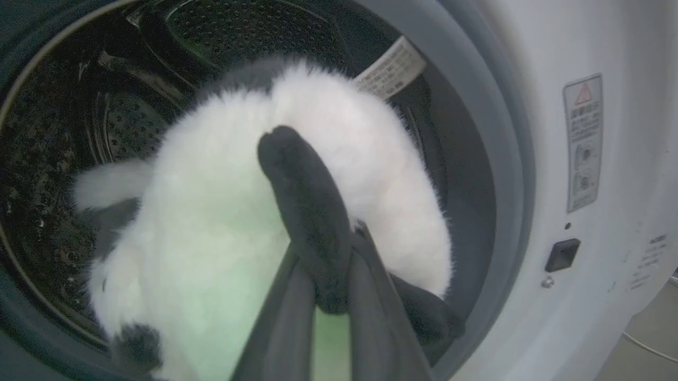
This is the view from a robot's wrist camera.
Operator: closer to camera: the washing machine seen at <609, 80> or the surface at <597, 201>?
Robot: the washing machine seen at <609, 80>
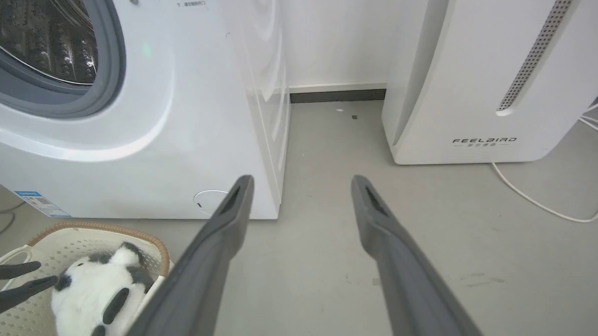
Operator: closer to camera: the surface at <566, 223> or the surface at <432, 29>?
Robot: the surface at <432, 29>
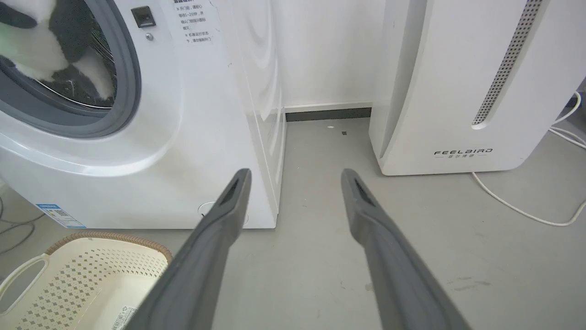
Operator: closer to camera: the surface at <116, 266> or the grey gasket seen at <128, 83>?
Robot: the grey gasket seen at <128, 83>
